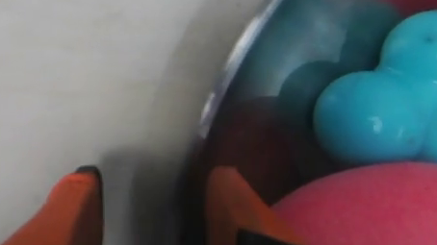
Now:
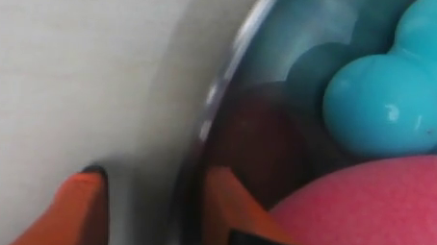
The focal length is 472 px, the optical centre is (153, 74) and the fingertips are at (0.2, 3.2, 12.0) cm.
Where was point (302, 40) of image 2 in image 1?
[294, 58]
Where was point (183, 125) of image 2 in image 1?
[180, 139]
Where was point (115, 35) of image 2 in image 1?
[117, 56]
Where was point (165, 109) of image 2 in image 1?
[162, 122]
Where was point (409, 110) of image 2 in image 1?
[392, 122]
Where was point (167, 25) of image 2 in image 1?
[165, 48]
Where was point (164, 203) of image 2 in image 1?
[162, 207]
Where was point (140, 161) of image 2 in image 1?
[138, 170]
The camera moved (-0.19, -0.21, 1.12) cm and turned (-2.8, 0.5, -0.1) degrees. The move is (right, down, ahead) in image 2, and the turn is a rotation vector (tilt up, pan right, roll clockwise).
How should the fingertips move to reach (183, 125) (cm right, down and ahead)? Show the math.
Match in image 1: (180, 139)
Lens distortion: small
Corrected for the turn = (180, 139) rotated by (2.8, -0.5, 0.1) degrees = (176, 116)
Shift in y = 116 - 125 = -9 px, too small to triangulate
Estimated depth ≈ 11.9 cm
Right of the camera = (x - centre x) * depth / focal length = (183 - 153) * 11.9 / 472 = 0.8 cm
Down from the camera = (y - centre y) * depth / focal length = (125 - 74) * 11.9 / 472 = 1.3 cm
From the fingertips = (right, down, depth) - fingertips = (0.8, 1.3, 11.9) - (0.2, 3.2, 12.0) = (0.6, -1.9, -0.1) cm
Is that point where the fingertips would close? no
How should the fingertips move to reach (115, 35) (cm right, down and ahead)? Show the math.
Match in image 1: (117, 56)
Lens distortion: small
Corrected for the turn = (117, 56) rotated by (2.8, -0.5, 0.1) degrees = (113, 33)
Shift in x = 113 - 115 = -2 px, too small to triangulate
Estimated depth ≈ 10.9 cm
Right of the camera = (x - centre x) * depth / focal length = (115 - 153) * 10.9 / 472 = -0.9 cm
Down from the camera = (y - centre y) * depth / focal length = (35 - 74) * 10.9 / 472 = -0.9 cm
From the fingertips = (right, down, depth) - fingertips = (-0.9, -0.9, 10.9) - (0.2, 3.2, 12.0) = (-1.1, -4.1, -1.1) cm
Is that point where the fingertips would close? no
